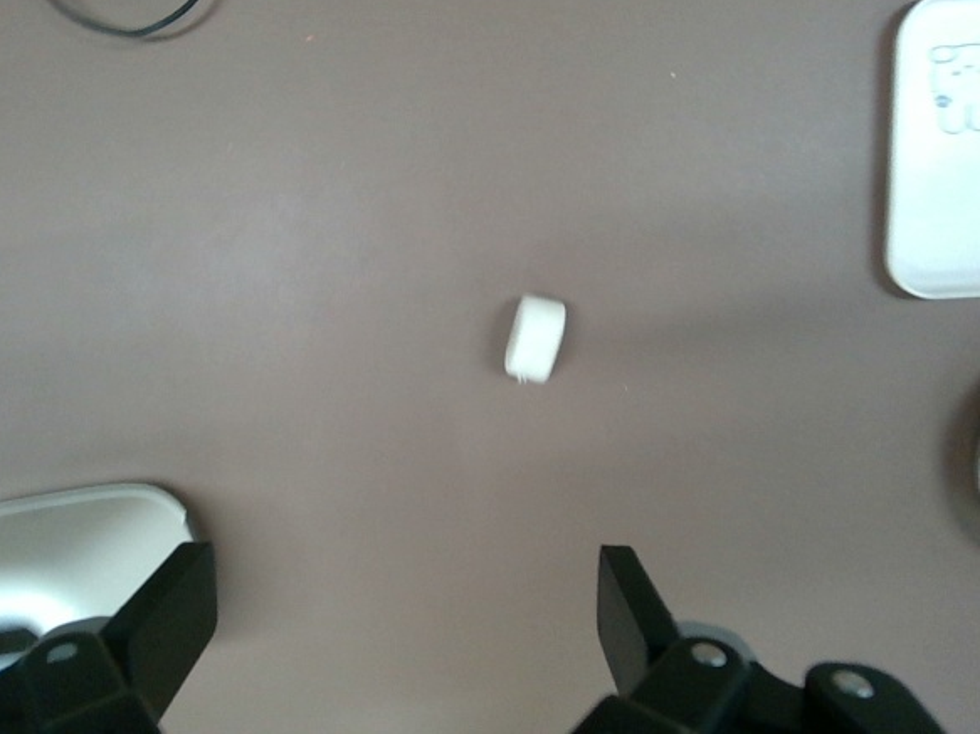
Operator: find the forward offset of the toaster at pixel [56, 553] from the fingertips along the gripper's pointing direction
No need to be exact.
Robot: About 268 mm
Operator: Does the toaster at pixel [56, 553] lie left or right of the jaws?
Robot: Left
